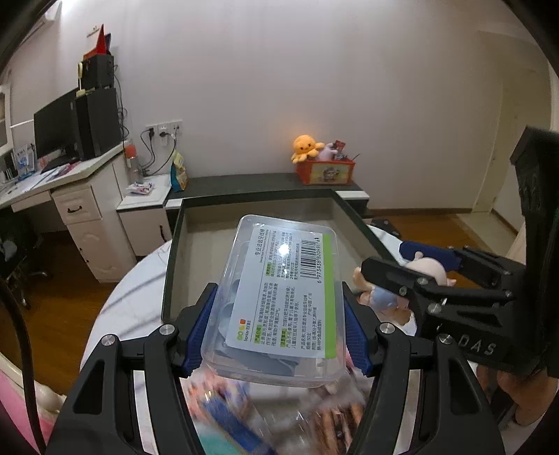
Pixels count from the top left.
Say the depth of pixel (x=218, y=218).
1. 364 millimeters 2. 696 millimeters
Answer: 1
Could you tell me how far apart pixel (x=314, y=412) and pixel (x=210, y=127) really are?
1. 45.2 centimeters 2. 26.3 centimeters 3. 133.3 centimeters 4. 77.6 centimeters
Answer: 3
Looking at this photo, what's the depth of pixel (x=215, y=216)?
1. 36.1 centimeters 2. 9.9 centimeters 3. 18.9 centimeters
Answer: 1
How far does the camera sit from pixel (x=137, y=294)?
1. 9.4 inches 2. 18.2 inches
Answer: 1
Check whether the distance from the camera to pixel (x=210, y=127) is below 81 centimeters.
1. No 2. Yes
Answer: 1
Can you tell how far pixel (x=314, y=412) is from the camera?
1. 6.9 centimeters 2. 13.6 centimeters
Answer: 2
